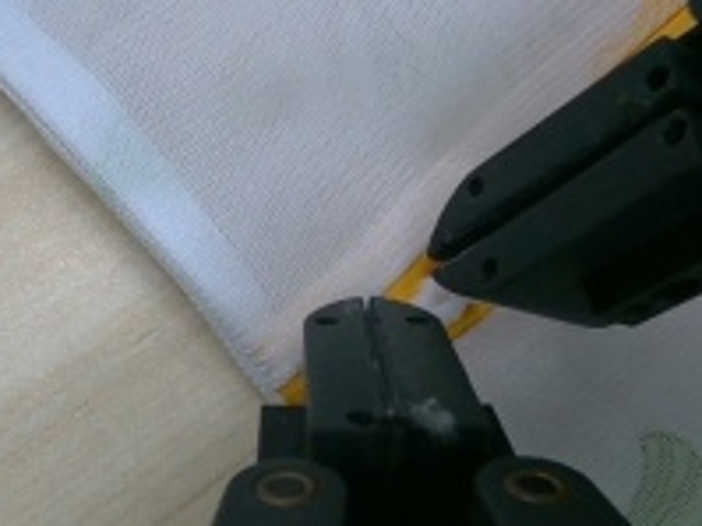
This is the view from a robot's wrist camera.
Find the depth of the white hem at (x=86, y=135). Roughly is fine. Tell me briefly.
Answer:
The camera is 11 cm from the white hem at (x=86, y=135).
Determine whether the zipper at (x=418, y=277) is positioned farther from the camera than the point at (x=650, y=171).
Answer:
yes
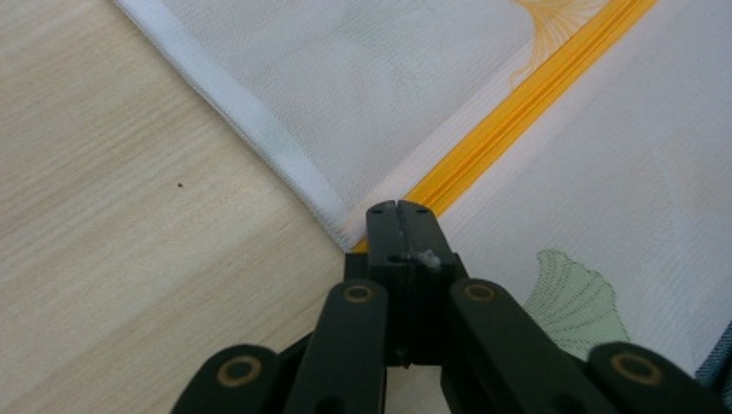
Find the depth of the point at (x=361, y=28). Roughly is fine. Tell me briefly.
Answer:
The camera is 12 cm from the point at (x=361, y=28).
Determine whether the orange zipper at (x=520, y=104) is positioned farther from the camera than the point at (x=363, y=388).
Answer:
yes
